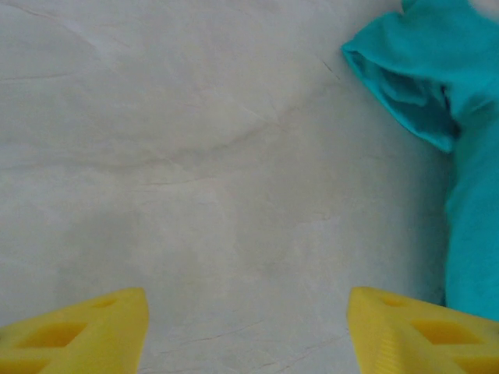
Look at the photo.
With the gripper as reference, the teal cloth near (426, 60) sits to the right.
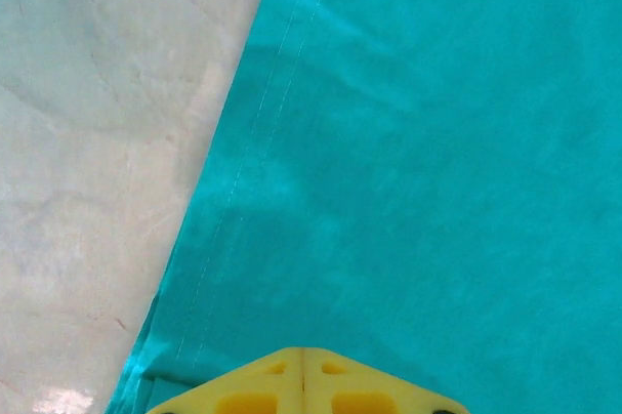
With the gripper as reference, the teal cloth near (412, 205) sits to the right.
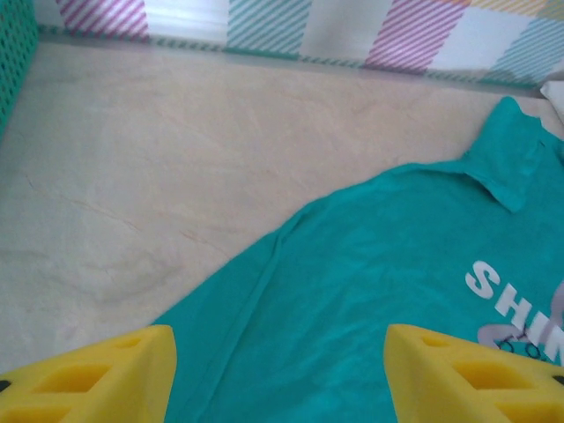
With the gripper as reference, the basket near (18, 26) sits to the left.
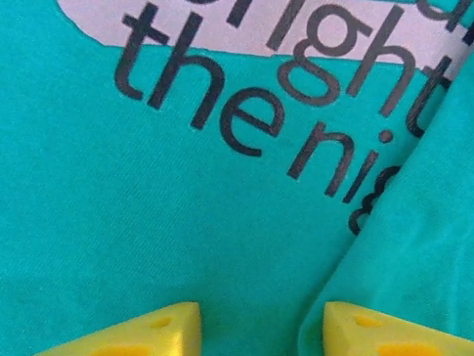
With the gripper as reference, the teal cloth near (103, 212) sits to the left.
